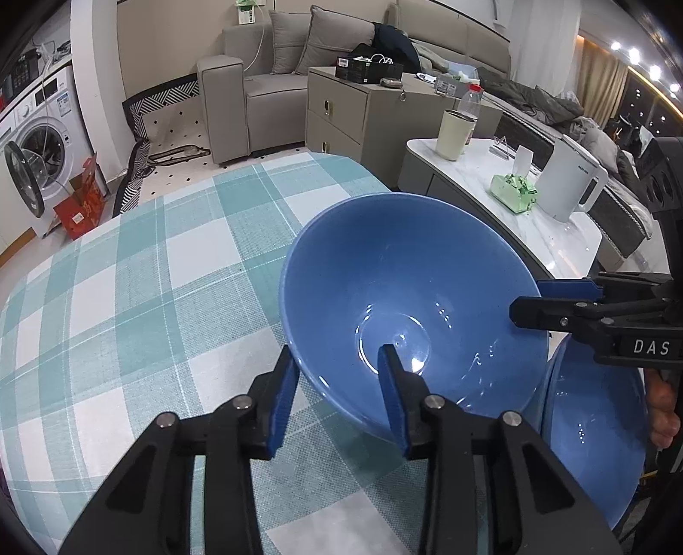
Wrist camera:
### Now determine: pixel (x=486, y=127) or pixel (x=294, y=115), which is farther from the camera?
Pixel (x=294, y=115)

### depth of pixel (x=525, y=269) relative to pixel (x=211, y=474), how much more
10.9 centimetres

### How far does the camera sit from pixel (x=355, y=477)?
14.2 centimetres

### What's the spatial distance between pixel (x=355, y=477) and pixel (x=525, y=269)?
18.8 centimetres

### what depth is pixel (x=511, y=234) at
47.1 centimetres

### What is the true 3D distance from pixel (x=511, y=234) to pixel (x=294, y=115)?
108.4 centimetres

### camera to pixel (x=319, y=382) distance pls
10.2 centimetres

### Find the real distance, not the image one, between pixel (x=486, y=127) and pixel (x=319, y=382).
118.0 centimetres

